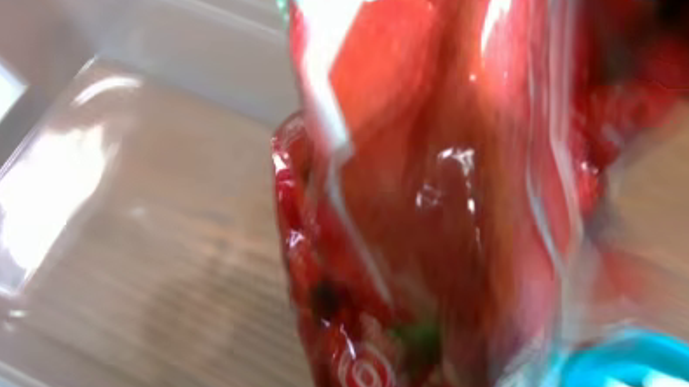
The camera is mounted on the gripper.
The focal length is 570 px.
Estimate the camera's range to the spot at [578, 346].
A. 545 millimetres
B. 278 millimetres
B
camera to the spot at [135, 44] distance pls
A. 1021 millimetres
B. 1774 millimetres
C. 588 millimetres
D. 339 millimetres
D
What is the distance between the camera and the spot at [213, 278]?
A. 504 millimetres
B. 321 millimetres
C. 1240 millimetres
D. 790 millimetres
B
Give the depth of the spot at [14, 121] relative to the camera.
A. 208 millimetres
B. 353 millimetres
B
